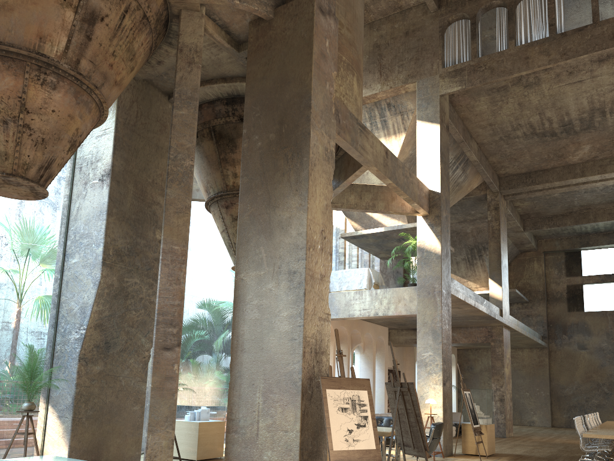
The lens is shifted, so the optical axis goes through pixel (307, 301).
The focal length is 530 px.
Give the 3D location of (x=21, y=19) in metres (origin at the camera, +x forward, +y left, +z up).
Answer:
(5.64, 3.06, 3.02)

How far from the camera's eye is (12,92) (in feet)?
19.1

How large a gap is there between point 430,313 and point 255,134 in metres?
7.00

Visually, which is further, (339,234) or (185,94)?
(339,234)

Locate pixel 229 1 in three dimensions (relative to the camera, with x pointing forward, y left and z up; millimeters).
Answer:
(6873, 1005, 3913)

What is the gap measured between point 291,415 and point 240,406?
29.5 inches

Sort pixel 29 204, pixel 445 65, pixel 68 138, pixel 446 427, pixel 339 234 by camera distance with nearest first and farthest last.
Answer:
pixel 68 138, pixel 446 427, pixel 445 65, pixel 339 234, pixel 29 204

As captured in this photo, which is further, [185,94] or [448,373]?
[448,373]

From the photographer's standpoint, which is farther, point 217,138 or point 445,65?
point 445,65

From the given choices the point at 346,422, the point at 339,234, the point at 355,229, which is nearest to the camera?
the point at 346,422

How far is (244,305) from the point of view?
663 cm

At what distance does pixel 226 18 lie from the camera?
24.1ft

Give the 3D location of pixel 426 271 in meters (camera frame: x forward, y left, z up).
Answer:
(12.68, -2.86, 0.73)

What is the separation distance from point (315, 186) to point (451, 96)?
31.5 feet

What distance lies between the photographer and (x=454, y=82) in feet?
42.9

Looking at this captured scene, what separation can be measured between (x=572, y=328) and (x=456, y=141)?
1404cm

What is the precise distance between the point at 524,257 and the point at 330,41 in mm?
23093

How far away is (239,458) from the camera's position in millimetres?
6295

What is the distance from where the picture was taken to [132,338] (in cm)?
863

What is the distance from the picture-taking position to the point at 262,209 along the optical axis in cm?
672

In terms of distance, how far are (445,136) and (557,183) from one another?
24.2 feet

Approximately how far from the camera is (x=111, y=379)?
8369 mm

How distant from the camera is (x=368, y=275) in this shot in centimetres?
1462
